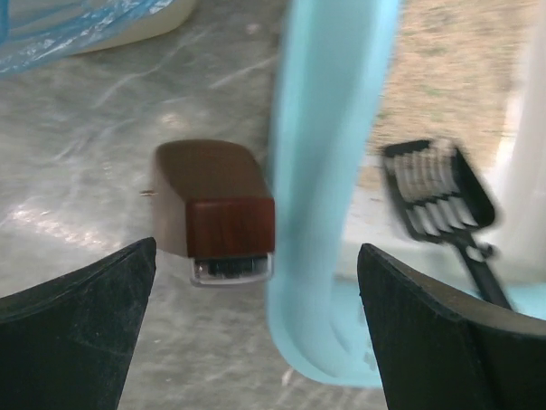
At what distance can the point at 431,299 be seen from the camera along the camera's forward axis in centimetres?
8.6

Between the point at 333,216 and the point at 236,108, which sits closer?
the point at 333,216

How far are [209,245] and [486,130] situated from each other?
38.8 centimetres

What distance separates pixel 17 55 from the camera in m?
0.130

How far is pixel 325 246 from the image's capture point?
0.778 feet

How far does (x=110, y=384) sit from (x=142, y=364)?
0.882 ft

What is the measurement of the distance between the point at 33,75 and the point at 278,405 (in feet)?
1.317

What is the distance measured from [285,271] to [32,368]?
193 mm

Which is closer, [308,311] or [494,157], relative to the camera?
[308,311]

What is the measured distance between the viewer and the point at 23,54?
0.426 ft

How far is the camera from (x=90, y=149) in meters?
0.306

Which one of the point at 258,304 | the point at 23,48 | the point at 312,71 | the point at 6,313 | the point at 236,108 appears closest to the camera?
the point at 6,313

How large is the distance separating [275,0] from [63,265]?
0.312 metres

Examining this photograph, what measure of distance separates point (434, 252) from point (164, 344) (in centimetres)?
31.1

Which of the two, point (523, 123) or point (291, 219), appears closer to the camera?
point (291, 219)

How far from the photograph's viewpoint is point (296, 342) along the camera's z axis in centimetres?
27.3

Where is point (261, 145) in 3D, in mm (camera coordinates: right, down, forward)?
(-11, -58, 347)

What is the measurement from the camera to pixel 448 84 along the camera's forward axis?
0.378 metres

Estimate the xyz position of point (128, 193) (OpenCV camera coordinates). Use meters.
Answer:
(-0.131, -0.011, 0.320)

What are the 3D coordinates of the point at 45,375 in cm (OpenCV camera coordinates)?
(-5.1, 3.8, 7.7)

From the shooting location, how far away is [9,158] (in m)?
0.290

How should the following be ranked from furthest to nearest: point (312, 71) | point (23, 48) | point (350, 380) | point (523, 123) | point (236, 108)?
point (523, 123) > point (236, 108) > point (350, 380) > point (312, 71) > point (23, 48)

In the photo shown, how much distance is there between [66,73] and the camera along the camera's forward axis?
0.293m
